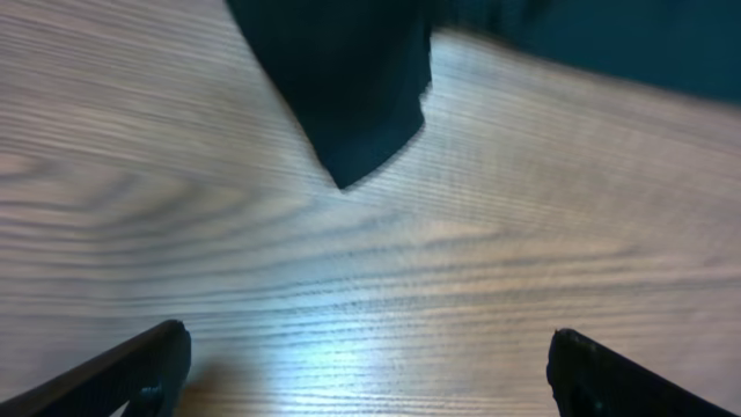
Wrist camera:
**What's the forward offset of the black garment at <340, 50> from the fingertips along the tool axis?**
139 mm

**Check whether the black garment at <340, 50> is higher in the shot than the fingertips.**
yes

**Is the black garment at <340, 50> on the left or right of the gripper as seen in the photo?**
left

